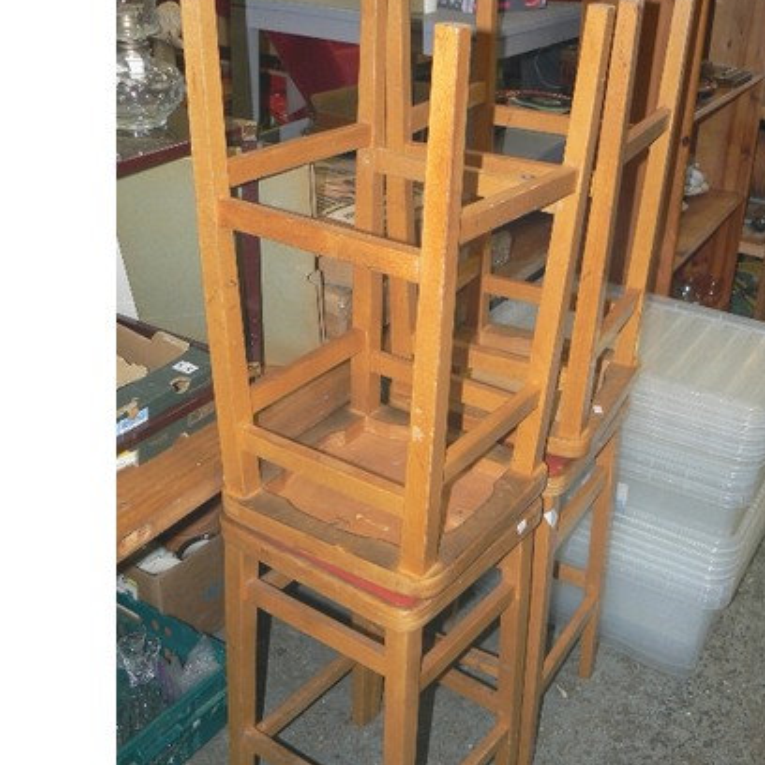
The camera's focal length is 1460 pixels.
Please tell me the depth of the cardboard box located at (158, 390) as seen from the camera. Report lengths in m. Just the number.
2.29

